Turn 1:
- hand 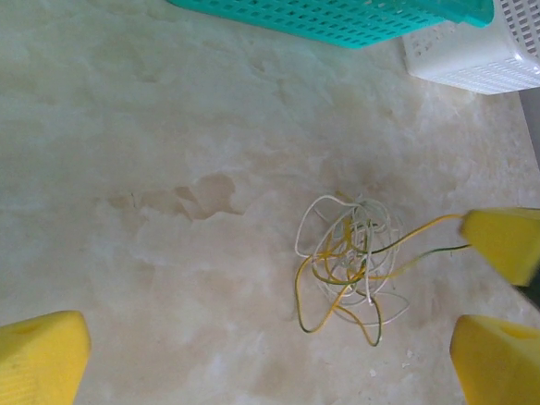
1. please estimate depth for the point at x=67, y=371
The camera is separated from the point at x=67, y=371 by 8.7 cm.
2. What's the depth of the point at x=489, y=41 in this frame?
The depth of the point at x=489, y=41 is 29.6 cm.
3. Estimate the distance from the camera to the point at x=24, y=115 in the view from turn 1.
Measured from the camera, the point at x=24, y=115 in the view from turn 1 is 16.8 cm away.
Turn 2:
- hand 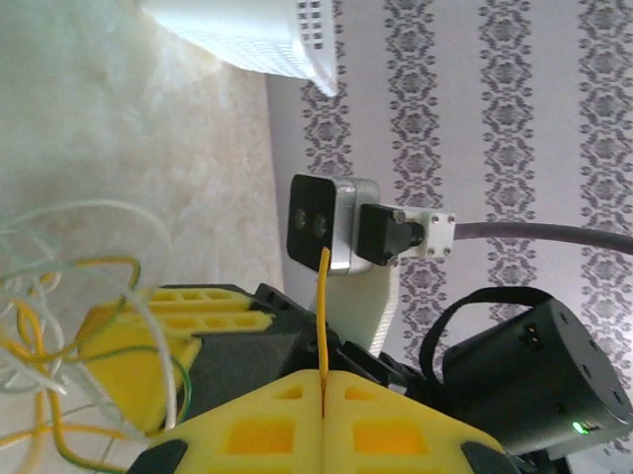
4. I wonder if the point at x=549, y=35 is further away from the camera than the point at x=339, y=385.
Yep.
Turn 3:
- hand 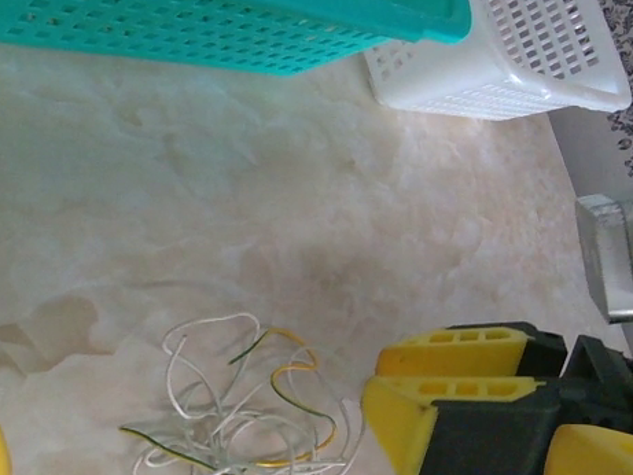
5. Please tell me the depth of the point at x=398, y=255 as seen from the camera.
Relative to the camera, the point at x=398, y=255 sits at a depth of 36.7 cm.
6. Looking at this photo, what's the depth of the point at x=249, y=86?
From the viewpoint of this photo, the point at x=249, y=86 is 31.7 cm away.
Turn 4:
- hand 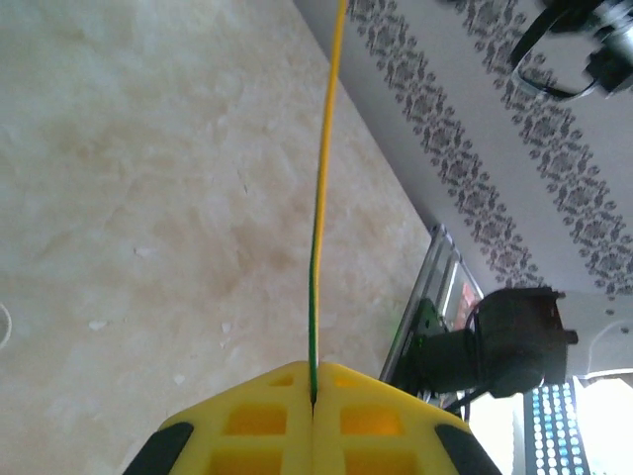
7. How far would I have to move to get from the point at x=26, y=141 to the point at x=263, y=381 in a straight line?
Measured in 3D, the distance from the point at x=26, y=141 to the point at x=263, y=381 is 20.7 cm.
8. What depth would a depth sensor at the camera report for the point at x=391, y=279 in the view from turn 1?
The camera sees the point at x=391, y=279 in the view from turn 1 at a depth of 30.2 cm.
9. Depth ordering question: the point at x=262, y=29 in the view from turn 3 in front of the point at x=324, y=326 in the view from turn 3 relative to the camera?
Yep.
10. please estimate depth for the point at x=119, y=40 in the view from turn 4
The point at x=119, y=40 in the view from turn 4 sits 28.2 cm from the camera.
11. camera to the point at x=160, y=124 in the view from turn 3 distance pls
The distance from the camera to the point at x=160, y=124 in the view from turn 3 is 26.4 cm.
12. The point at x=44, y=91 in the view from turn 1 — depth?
The distance from the camera to the point at x=44, y=91 in the view from turn 1 comes out to 17.6 cm.
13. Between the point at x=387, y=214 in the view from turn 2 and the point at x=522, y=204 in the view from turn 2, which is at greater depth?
Of the point at x=387, y=214 in the view from turn 2 and the point at x=522, y=204 in the view from turn 2, the camera is farther from the point at x=522, y=204 in the view from turn 2.
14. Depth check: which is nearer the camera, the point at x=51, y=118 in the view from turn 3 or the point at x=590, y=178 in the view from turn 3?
The point at x=51, y=118 in the view from turn 3 and the point at x=590, y=178 in the view from turn 3 differ in depth, and the closer of them is the point at x=51, y=118 in the view from turn 3.
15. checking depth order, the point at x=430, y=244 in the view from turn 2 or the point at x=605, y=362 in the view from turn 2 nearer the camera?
Comparing the point at x=430, y=244 in the view from turn 2 and the point at x=605, y=362 in the view from turn 2, the smaller distance from the camera belongs to the point at x=430, y=244 in the view from turn 2.
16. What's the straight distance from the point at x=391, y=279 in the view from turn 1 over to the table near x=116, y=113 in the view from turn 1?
The real-world distance between the point at x=391, y=279 in the view from turn 1 and the table near x=116, y=113 in the view from turn 1 is approximately 24.1 cm.
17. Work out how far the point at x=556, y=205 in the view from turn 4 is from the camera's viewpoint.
The estimated depth of the point at x=556, y=205 in the view from turn 4 from the camera is 59.6 cm.
